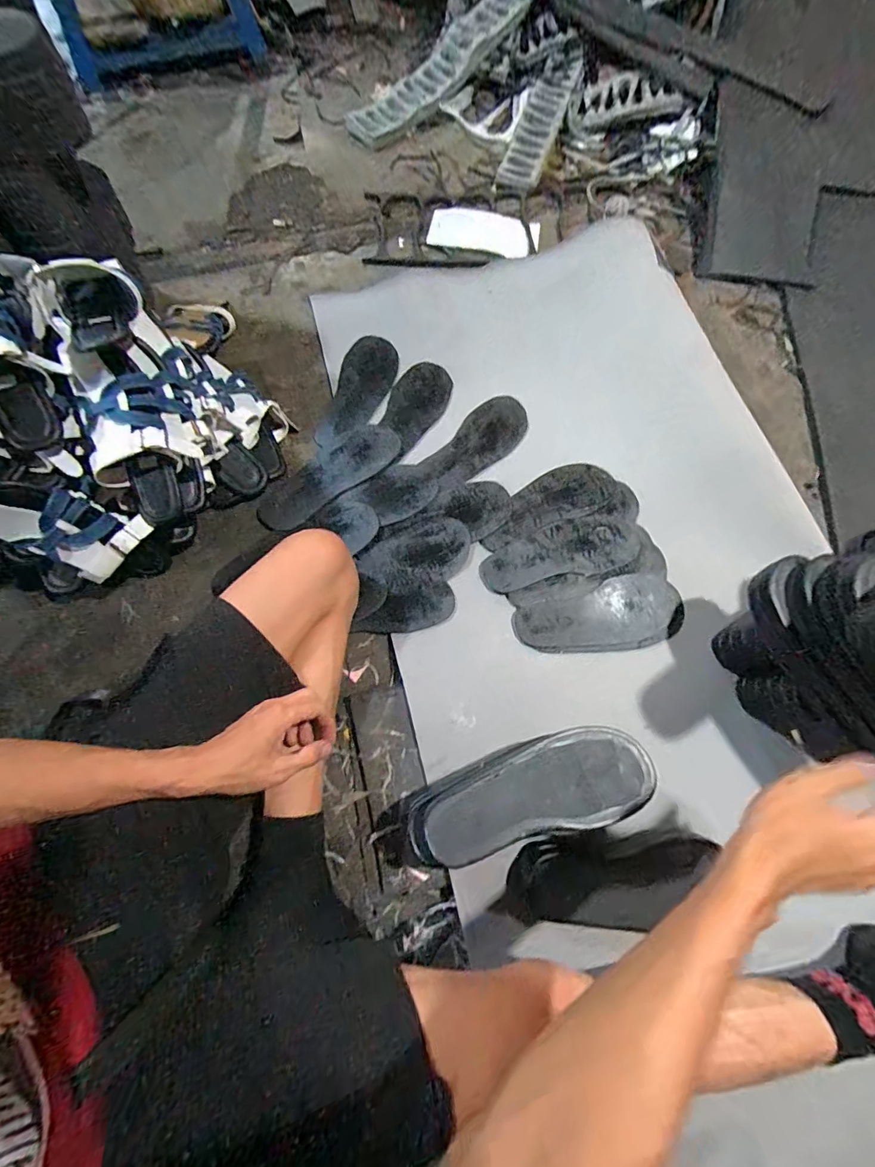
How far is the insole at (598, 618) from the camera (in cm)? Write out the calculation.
Edges: (515, 635), (682, 601)
Actual size ≈ 25.5 cm
Apparent size = sqrt((682 - 515)^2 + (635 - 601)^2) = 170 px
Focal length ≈ 450 px
Depth = focal length * actual size / apparent size = 450 * 25.5 / 170 = 67.5 cm
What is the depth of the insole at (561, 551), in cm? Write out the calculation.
Edges: (479, 571), (640, 537)
Actual size ≈ 26.1 cm
Apparent size = sqrt((640 - 479)^2 + (571 - 537)^2) = 165 px
Depth = focal length * actual size / apparent size = 450 * 26.1 / 165 = 71.2 cm
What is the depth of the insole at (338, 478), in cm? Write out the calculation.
Edges: (261, 523), (394, 432)
Actual size ≈ 27.0 cm
Apparent size = sqrt((394 - 261)^2 + (523 - 432)^2) = 161 px
Depth = focal length * actual size / apparent size = 450 * 27.0 / 161 = 75.5 cm
